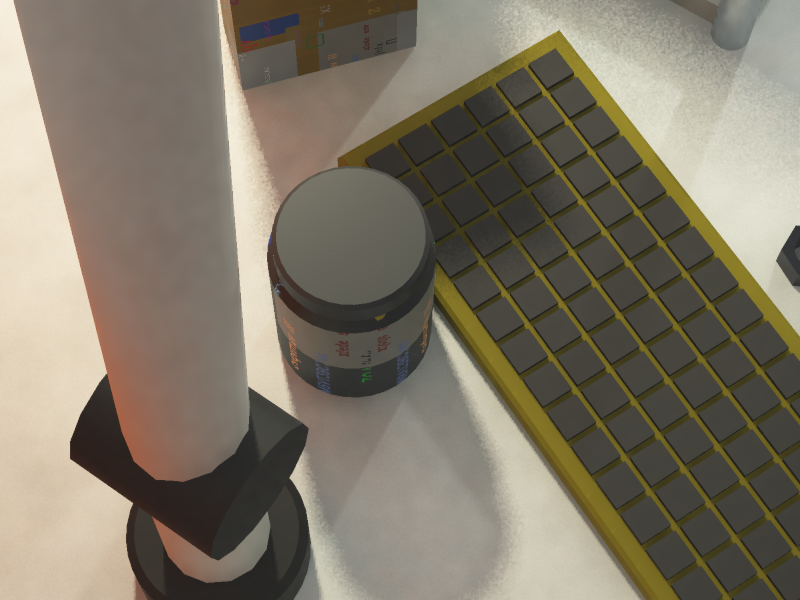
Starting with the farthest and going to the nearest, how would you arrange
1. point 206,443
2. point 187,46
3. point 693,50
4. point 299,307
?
point 693,50, point 299,307, point 206,443, point 187,46

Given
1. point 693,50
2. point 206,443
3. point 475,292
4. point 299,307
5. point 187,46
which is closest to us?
point 187,46

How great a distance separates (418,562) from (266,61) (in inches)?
9.99

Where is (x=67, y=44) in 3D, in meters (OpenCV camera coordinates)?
(-0.073, -0.056, 0.415)

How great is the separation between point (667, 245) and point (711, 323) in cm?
4.4

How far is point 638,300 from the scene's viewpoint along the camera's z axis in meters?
0.87

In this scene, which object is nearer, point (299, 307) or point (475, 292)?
point (299, 307)

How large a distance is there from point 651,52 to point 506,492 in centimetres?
24.1

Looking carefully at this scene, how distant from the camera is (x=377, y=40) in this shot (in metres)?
0.92

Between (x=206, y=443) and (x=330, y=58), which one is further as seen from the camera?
(x=330, y=58)

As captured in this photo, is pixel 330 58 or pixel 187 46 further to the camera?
pixel 330 58

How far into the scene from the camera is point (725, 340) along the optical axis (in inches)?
34.11

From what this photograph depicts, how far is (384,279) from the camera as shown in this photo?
0.78 metres

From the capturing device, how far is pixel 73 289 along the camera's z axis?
89.0cm

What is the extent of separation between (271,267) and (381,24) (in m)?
0.17

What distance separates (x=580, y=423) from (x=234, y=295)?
31.7cm

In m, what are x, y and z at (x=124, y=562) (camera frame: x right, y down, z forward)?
(-0.123, 0.117, 0.840)

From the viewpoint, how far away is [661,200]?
2.936 feet

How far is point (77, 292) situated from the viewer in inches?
35.02

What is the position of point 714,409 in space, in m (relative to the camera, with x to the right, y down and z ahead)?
(0.142, 0.050, 0.852)

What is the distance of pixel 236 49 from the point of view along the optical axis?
0.90 meters

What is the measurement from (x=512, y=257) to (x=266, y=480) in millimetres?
232

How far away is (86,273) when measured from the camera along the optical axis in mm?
540
